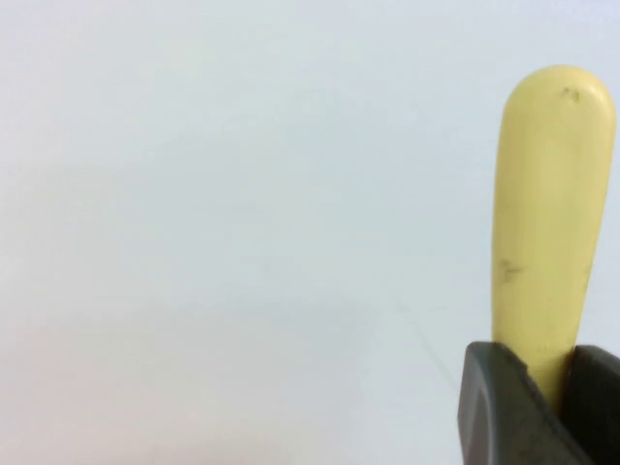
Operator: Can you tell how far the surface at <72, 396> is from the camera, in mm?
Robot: 241mm
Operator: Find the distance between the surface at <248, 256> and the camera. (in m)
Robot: 0.254m
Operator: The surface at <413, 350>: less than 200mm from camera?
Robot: Nope
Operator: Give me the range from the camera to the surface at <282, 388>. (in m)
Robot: 0.288m
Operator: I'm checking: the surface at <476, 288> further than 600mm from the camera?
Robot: Nope
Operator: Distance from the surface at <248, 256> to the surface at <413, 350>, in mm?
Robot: 122mm
